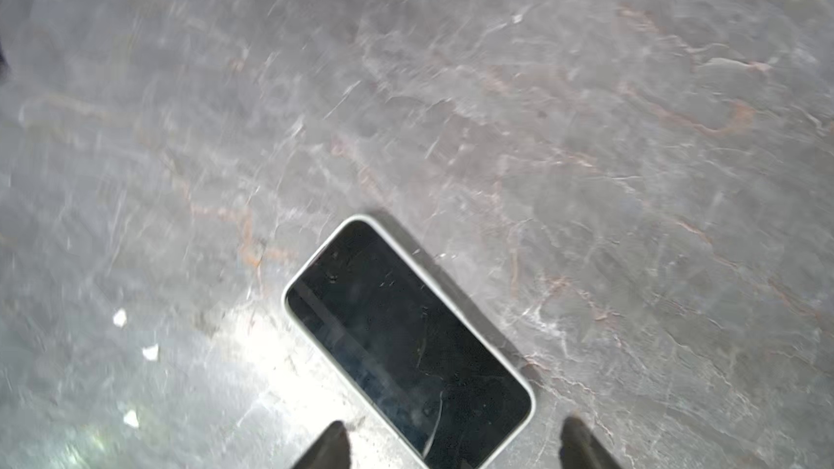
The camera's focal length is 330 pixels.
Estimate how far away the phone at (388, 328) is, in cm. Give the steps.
Physical size ≈ 15.2 cm
Opposite edges: (317, 250), (500, 451)
Size in pixels = √((500 - 317)² + (451 - 250)²) = 272 px
Distance = focal length × physical size / size in pixels = 330 × 15.2 / 272 = 18.4 cm
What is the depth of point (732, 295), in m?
0.191
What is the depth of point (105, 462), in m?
0.209
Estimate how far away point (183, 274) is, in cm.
21.0
